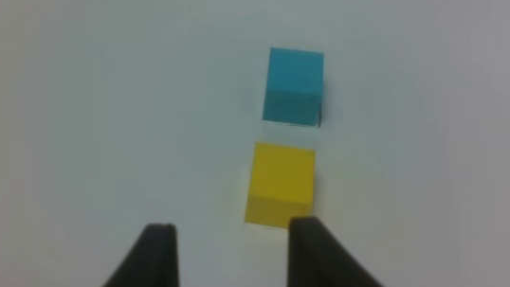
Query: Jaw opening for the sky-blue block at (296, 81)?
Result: 40 mm
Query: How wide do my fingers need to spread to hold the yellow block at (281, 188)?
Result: 40 mm
